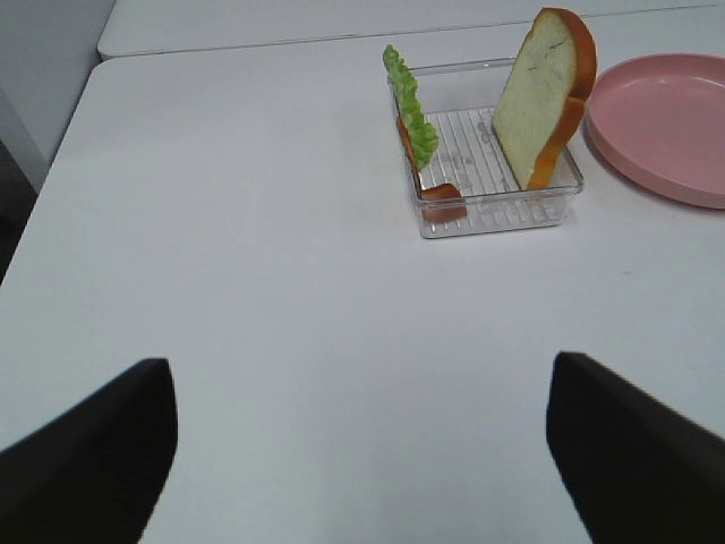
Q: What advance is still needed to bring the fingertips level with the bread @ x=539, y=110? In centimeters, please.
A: Roughly 37.1cm
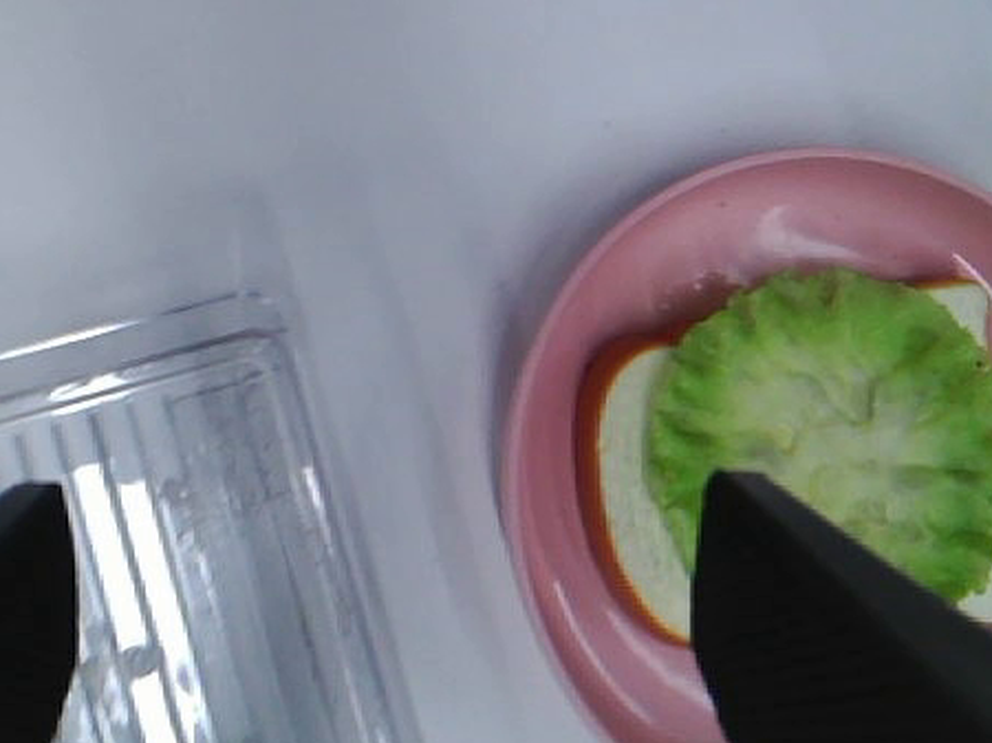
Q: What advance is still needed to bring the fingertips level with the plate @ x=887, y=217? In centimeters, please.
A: Roughly 22.8cm
